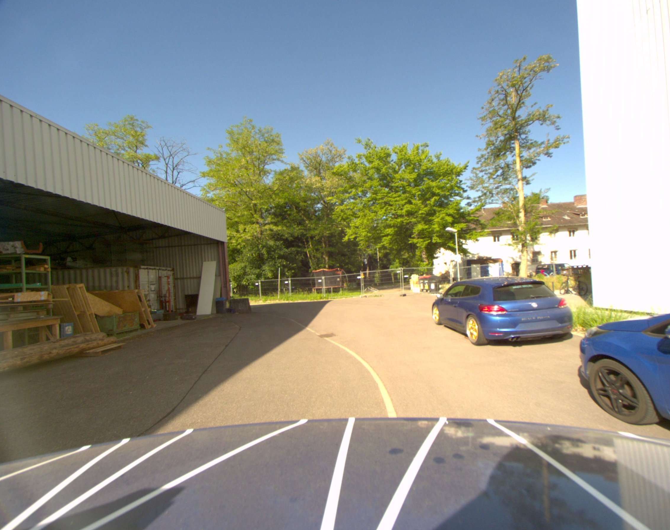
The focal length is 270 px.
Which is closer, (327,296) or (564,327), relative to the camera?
(564,327)

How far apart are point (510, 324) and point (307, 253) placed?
3884 cm

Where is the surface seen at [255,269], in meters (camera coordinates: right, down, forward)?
(-7.44, 0.50, 26.72)

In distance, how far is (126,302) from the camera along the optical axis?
962 cm

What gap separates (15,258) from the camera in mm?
7642

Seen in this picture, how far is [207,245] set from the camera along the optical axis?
51.2ft

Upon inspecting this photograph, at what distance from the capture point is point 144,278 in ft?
44.4

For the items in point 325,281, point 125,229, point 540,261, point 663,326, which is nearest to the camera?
point 663,326

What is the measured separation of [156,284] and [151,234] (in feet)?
11.6

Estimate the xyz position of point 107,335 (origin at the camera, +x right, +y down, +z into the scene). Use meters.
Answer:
(-6.96, 2.20, 8.74)

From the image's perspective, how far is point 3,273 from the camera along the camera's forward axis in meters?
7.49

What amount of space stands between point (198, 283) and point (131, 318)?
6.29m

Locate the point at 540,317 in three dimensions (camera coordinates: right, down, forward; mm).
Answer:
(3674, 932, 4484)

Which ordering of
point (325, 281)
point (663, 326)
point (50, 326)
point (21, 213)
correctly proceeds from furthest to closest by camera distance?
point (325, 281) > point (21, 213) > point (50, 326) > point (663, 326)

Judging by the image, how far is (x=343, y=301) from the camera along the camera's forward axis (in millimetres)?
19658

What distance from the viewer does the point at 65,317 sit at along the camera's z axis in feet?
26.5

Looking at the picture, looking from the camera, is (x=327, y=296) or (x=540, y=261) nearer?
(x=327, y=296)

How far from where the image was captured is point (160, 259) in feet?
52.1

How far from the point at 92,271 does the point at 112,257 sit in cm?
161

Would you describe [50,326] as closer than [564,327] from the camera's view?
No

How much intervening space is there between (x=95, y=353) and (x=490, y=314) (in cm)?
871

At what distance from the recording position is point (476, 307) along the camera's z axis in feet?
16.7

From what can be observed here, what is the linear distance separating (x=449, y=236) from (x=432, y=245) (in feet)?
13.3
